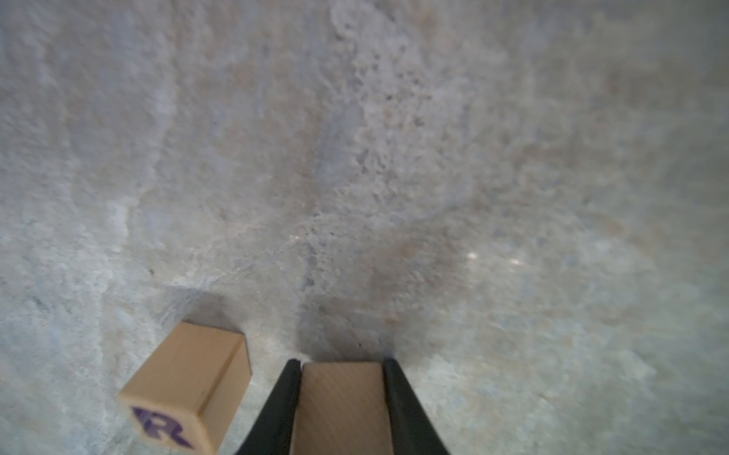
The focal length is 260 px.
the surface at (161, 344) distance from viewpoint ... 9.7 cm
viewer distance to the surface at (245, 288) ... 9.1 cm
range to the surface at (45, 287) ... 11.3 cm
